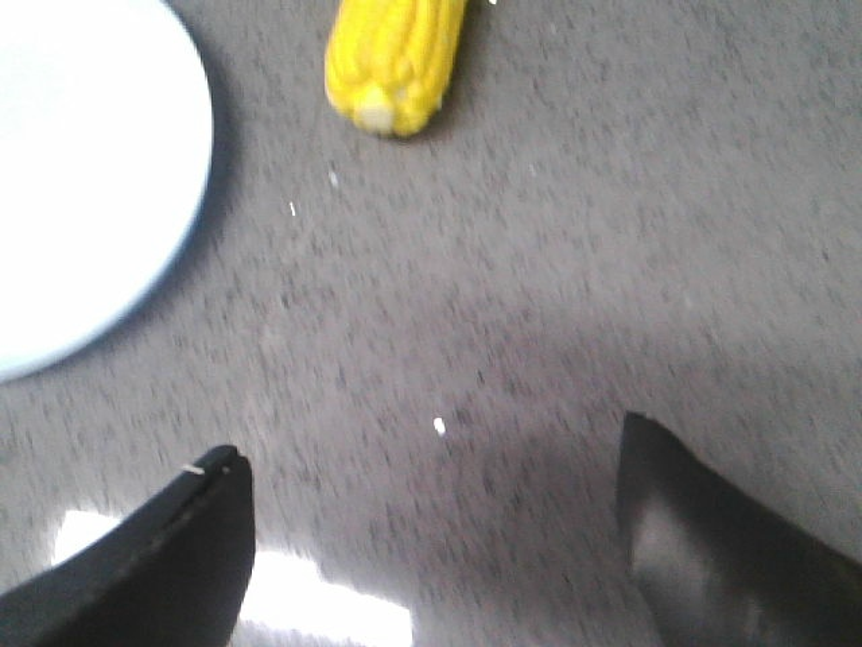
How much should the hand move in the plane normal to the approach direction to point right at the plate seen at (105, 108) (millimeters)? 143 to the left, 50 up
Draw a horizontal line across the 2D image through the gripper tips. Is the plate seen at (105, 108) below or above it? above
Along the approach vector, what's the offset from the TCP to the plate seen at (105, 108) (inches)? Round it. 8
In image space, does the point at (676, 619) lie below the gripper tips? yes
